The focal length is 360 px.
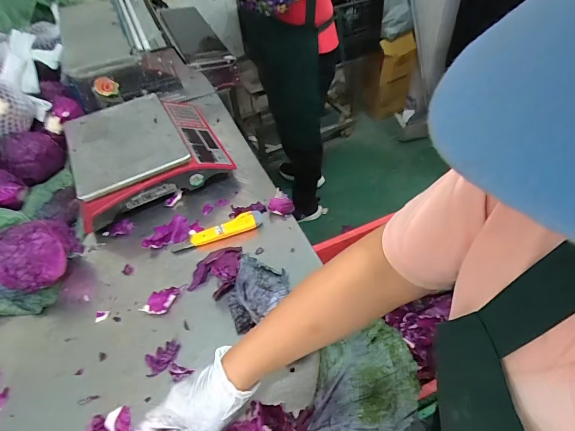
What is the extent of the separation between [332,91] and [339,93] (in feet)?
0.21

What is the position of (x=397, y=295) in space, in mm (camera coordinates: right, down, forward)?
(117, 85, 383)

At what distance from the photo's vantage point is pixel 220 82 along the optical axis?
1410 millimetres

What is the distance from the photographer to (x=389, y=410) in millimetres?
484

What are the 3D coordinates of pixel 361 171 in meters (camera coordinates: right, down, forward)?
(0.380, -0.225, 1.855)

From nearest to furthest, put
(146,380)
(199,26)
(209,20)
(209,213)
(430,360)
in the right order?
(146,380)
(209,213)
(430,360)
(199,26)
(209,20)

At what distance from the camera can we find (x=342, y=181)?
183.6cm

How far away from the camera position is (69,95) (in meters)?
0.88

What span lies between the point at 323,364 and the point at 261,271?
0.17 metres

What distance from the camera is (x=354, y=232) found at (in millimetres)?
977

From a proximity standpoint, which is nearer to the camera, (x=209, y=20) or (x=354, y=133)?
(x=209, y=20)

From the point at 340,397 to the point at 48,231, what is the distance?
0.55m

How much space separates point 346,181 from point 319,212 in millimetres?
254

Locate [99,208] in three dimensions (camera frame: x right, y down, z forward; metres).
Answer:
(-0.343, -0.012, 0.656)

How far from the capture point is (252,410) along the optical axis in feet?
1.54

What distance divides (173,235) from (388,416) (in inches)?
18.50

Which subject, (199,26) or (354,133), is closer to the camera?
(199,26)

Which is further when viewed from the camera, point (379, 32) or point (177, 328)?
point (379, 32)

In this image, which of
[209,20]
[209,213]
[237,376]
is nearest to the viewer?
[237,376]

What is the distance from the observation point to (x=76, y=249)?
692 mm

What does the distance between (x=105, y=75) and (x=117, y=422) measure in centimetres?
74.2

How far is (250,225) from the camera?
0.68 metres

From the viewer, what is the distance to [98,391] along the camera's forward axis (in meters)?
0.53
